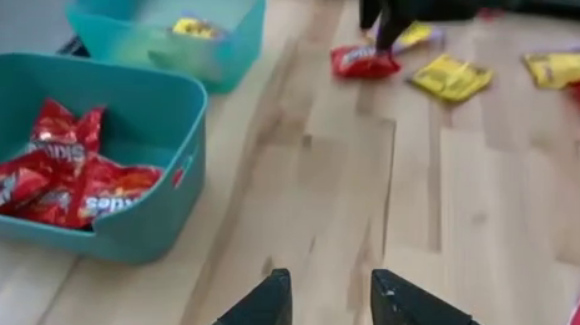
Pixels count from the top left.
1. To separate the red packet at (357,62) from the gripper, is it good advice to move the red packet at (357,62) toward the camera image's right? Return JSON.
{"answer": "yes"}
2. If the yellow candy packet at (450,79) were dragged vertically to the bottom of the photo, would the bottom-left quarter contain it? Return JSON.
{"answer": "no"}
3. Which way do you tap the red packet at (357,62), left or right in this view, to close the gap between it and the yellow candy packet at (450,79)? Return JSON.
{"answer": "right"}
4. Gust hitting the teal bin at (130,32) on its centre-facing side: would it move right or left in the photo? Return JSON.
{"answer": "left"}
